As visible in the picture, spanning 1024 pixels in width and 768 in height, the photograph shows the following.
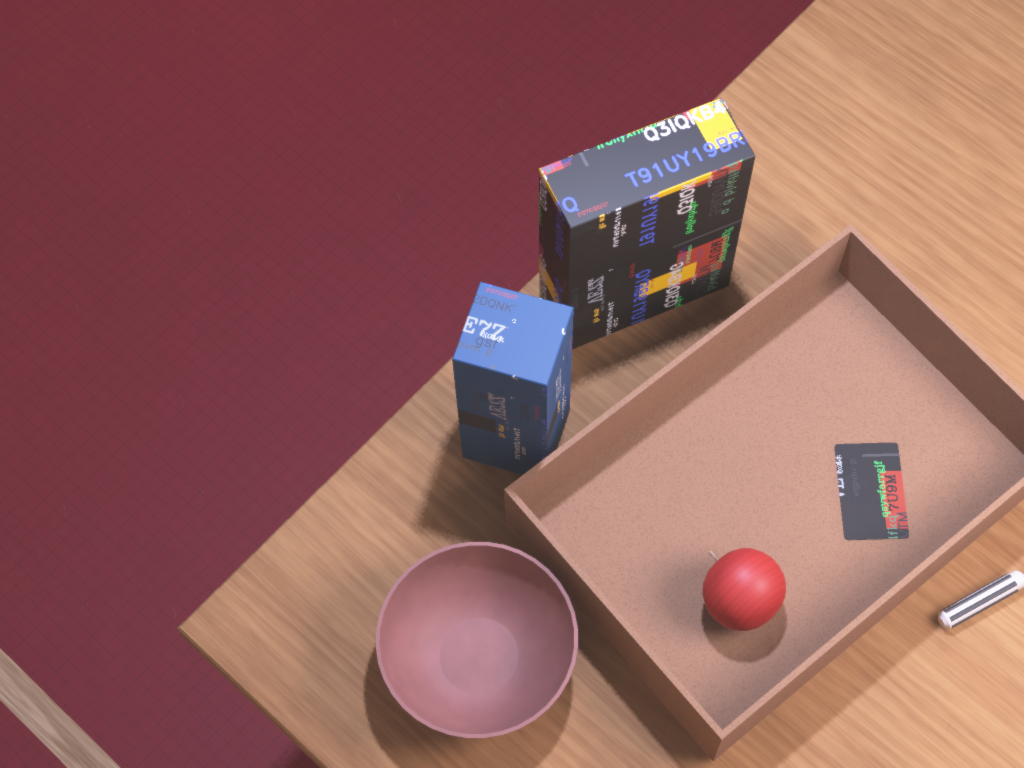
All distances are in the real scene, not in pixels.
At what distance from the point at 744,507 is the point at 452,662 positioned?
0.28 metres

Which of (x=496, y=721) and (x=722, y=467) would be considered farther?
(x=722, y=467)

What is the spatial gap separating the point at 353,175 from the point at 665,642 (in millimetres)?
1082

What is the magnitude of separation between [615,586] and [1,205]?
1.22 m

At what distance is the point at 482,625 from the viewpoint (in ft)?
4.81

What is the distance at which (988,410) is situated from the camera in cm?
152.4

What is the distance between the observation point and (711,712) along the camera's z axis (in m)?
1.44

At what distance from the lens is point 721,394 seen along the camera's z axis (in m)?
1.55

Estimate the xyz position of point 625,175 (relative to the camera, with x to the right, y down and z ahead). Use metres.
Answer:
(0.087, -0.161, 1.387)

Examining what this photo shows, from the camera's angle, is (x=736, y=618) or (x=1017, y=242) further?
(x=1017, y=242)

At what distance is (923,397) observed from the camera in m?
1.54

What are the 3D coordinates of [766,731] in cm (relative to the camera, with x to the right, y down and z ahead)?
(20.2, 27.6, 143.1)

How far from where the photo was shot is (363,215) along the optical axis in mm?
2343

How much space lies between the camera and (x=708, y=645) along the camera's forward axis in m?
1.46

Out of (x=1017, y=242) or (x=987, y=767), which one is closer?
(x=987, y=767)

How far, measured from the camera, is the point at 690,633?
1462 millimetres

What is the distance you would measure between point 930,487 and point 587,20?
3.756ft
